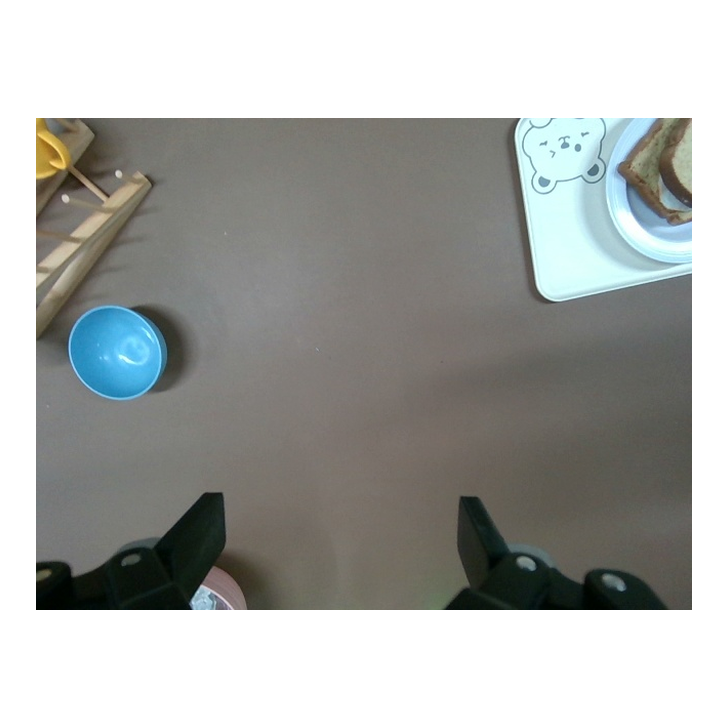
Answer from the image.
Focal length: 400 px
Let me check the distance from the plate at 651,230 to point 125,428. Straight line: 85.6 centimeters.
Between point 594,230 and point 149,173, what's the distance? Roughly 65.2 centimeters in a straight line.
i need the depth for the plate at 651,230 Estimated at 57.0 centimeters.
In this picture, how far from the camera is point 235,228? That's 58.3 centimeters.
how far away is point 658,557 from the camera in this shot The camera is 64.5 centimeters from point 658,557.
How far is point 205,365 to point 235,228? That's roughly 21.3 centimeters.
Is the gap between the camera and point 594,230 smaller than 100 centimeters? Yep.
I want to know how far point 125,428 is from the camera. It's 63.6 centimeters away.
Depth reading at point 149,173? I'd estimate 57.4 centimeters.
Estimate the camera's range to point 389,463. The depth is 63.6 centimeters.
